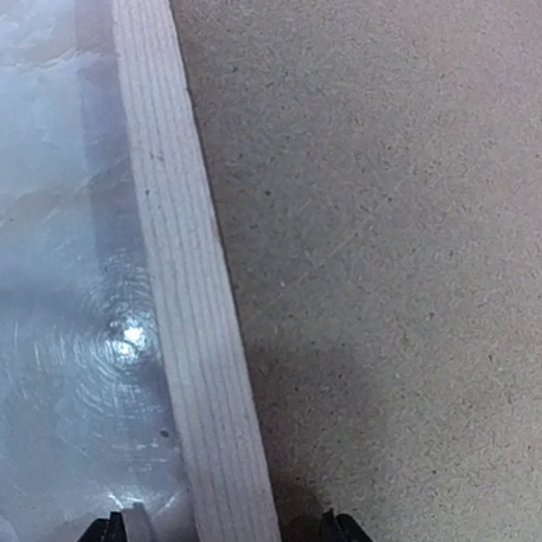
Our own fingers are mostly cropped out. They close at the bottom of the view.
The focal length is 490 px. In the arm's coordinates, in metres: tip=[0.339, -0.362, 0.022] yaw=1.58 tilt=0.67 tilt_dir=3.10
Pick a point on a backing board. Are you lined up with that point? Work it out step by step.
Backing board: pixel (437, 239)
Spot straight below the gripper: (221, 539)
Offset right in the image ≈ 0.054 m
Offset up in the image ≈ 0.065 m
Image right, in the arm's axes = (cos(yaw), sin(yaw)) = (cos(1.58), sin(1.58)) = (-0.009, 1.000)
Image up, in the arm's axes = (-sin(yaw), cos(yaw)) = (-1.000, -0.009)
Move = offset right × image right + offset up × image up = 0.054 × (-0.009, 1.000) + 0.065 × (-1.000, -0.009) = (-0.065, 0.053) m
New position = tip + move = (0.339, -0.362) + (-0.065, 0.053) = (0.274, -0.309) m
Distance to move = √((-0.065)² + 0.053²) = 0.084 m
Lined up (within 0.02 m)? 0.084 ≥ 0.02, so no
